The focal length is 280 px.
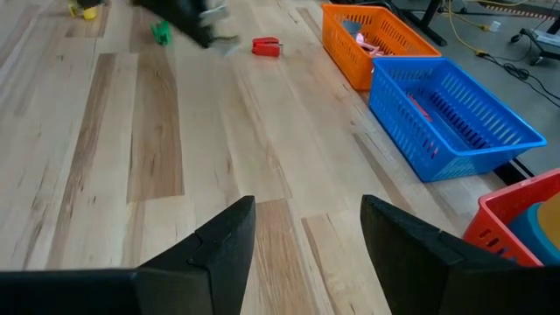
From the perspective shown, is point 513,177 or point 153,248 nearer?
point 153,248

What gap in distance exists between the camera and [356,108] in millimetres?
349

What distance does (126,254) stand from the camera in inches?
7.63

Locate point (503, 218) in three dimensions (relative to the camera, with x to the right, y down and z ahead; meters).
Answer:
(0.179, 0.050, 0.230)

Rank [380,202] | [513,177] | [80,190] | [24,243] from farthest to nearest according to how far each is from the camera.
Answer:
1. [513,177]
2. [80,190]
3. [24,243]
4. [380,202]

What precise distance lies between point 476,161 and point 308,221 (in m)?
0.164

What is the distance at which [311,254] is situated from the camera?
0.702 ft

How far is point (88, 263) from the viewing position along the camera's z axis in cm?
18.6

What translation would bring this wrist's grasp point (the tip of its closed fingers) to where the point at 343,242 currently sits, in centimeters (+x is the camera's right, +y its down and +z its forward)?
(3.5, 4.9, 11.5)

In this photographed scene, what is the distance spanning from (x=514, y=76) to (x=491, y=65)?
212 mm

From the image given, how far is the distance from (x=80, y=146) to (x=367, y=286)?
0.267 meters

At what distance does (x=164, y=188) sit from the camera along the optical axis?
233mm

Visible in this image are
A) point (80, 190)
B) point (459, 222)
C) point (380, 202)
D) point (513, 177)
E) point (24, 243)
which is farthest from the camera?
point (513, 177)

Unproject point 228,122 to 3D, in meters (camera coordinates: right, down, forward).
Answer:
(-0.060, -0.037, 0.298)

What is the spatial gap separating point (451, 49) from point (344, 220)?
3.142 metres

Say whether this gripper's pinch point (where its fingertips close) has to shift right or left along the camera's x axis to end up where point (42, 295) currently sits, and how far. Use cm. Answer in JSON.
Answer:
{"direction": "left", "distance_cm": 4.1}

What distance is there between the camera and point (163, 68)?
345 mm

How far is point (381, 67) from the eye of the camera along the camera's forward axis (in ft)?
1.018

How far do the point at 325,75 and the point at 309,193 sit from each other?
8.02 inches

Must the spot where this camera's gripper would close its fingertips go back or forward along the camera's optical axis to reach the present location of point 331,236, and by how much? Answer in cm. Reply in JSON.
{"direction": "forward", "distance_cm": 11.7}

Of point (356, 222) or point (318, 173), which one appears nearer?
point (356, 222)

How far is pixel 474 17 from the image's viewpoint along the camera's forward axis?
3.448 m

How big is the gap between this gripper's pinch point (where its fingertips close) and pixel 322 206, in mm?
140

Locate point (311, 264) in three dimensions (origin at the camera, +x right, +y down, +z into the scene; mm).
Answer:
(19, 79, 208)

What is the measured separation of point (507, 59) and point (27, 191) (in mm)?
3584

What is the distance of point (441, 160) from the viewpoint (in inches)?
9.82

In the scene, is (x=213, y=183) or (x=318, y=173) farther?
(x=318, y=173)
